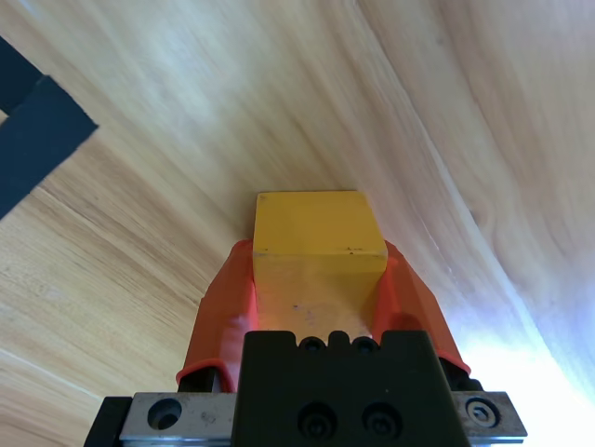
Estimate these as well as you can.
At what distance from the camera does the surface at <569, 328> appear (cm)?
19.7
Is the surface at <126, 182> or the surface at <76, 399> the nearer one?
surface at <126, 182>
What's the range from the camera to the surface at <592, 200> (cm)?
14.9
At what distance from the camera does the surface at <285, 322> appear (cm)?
13.1
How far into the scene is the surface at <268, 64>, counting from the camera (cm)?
11.3
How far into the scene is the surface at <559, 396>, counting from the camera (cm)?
23.7
